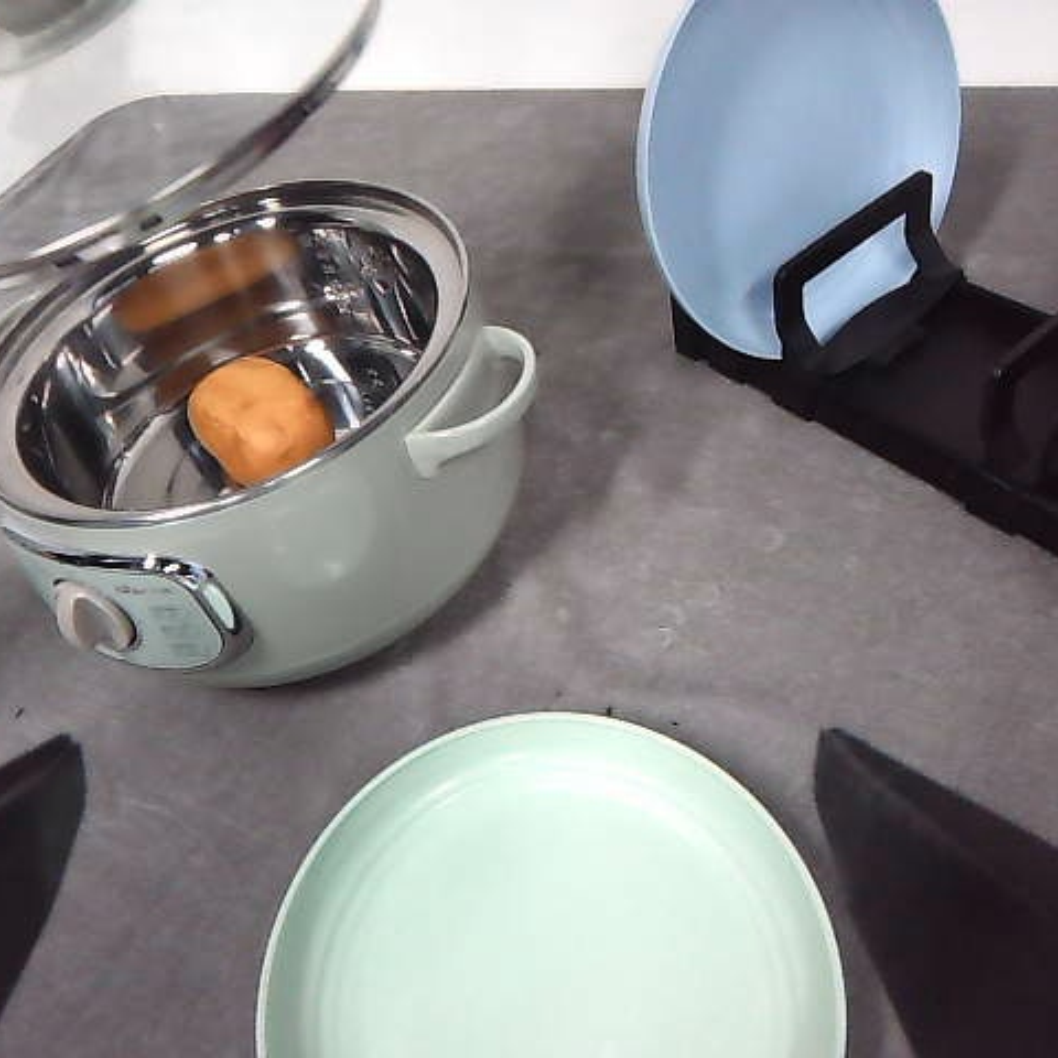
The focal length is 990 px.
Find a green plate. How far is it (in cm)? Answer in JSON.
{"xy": [549, 887], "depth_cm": 38.1}
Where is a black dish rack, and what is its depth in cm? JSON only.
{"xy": [986, 395], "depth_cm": 41.6}
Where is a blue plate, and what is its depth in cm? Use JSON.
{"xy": [790, 111], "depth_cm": 50.1}
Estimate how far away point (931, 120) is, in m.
0.52
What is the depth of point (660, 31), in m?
0.75
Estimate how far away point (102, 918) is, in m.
0.42
